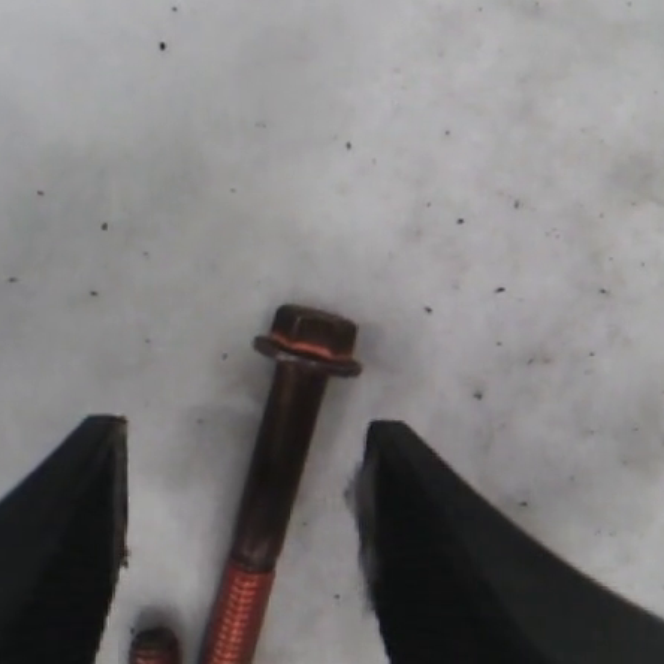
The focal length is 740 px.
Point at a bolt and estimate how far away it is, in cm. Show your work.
Pixel: (308, 341)
Edge pixels: (259, 633), (314, 310)
Size in the image = sqrt((314 - 259)^2 + (633 - 310)^2) = 328 px
Physical size ≈ 6.2 cm
Distance from the camera = focal length * physical size / size in the image = 740 * 6.2 / 328 = 14.0 cm
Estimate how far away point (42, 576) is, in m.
0.078
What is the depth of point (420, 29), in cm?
14.8
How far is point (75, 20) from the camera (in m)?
0.144
